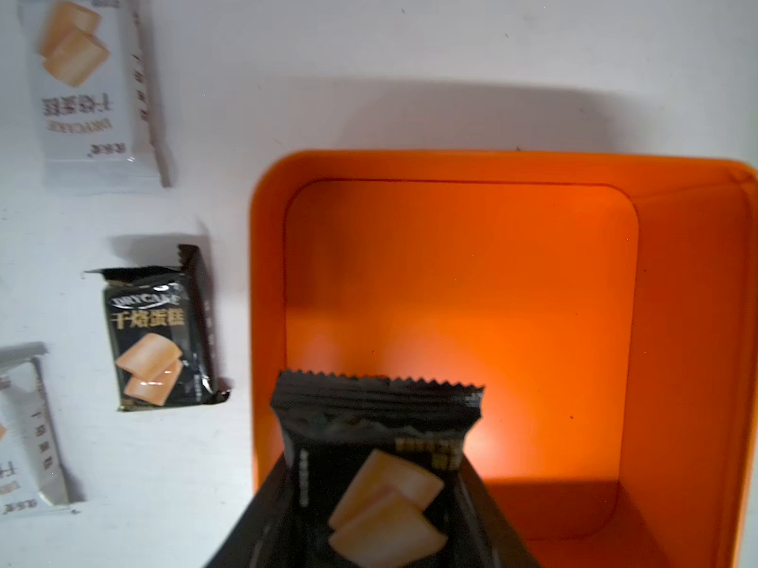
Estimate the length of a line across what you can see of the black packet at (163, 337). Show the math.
Actual size ≈ 6.3 cm
Edges: (150, 266), (176, 407)
Apparent size = √((176 - 150)² + (407 - 266)²) = 143 px
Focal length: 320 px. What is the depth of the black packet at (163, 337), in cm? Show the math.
Depth = focal length × actual size / apparent size = 320 × 6.3 / 143 = 14.1 cm
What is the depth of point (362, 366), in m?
0.167
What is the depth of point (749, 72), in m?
0.163
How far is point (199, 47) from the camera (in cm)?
15.2
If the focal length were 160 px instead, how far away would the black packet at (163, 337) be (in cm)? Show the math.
Depth = focal length × actual size / apparent size = 160 × 6.3 / 143 = 7.0 cm
